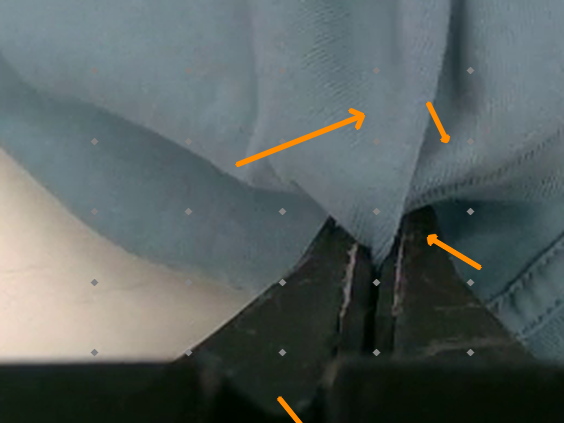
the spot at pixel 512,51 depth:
5.4 in
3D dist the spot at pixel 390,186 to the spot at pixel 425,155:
0.4 in
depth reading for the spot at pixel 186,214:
8.1 in
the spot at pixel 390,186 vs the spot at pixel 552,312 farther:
The spot at pixel 552,312
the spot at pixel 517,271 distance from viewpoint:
7.4 in
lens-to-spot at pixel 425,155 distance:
5.4 in
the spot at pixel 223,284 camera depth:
8.7 in
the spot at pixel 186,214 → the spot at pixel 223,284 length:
0.9 in
